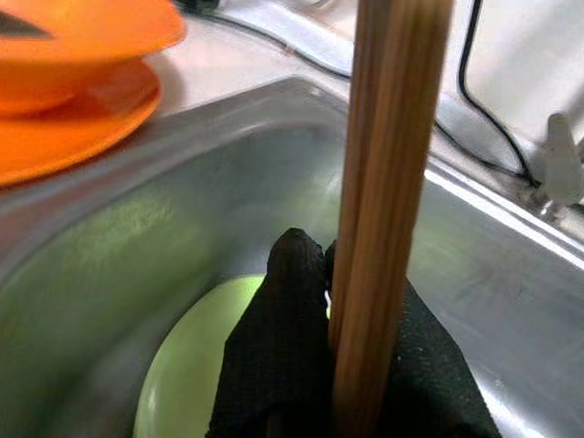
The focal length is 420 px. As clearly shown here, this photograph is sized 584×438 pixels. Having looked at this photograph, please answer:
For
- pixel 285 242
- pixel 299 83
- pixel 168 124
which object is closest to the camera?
pixel 285 242

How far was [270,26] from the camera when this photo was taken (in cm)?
45.3

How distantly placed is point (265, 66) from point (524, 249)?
0.932 feet

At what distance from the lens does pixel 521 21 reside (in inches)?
14.25

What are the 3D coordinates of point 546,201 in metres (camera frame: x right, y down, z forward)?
(0.219, -0.015, 0.347)

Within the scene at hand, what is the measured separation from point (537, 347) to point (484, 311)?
0.177 ft

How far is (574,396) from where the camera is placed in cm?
35.5

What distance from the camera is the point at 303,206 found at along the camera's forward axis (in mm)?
371

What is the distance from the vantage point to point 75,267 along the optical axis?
0.192 meters

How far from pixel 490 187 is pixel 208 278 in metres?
0.258

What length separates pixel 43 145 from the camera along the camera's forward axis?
0.611 ft

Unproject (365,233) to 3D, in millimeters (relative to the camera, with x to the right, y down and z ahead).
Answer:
(11, 2, 59)

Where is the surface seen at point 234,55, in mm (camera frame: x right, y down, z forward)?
(-54, -154, 388)

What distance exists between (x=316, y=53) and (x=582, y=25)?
24.3 centimetres

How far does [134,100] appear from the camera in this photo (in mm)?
225

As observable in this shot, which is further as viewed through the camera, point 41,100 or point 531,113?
point 531,113

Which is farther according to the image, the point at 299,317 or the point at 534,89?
the point at 534,89

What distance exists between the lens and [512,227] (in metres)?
0.337

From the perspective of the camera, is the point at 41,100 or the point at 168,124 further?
the point at 168,124

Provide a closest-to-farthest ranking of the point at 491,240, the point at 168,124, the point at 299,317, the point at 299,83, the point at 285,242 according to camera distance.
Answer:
the point at 299,317 → the point at 285,242 → the point at 168,124 → the point at 491,240 → the point at 299,83

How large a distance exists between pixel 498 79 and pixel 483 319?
0.230 metres

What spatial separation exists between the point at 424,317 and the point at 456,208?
304 mm

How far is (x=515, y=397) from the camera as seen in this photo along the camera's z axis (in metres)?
0.375
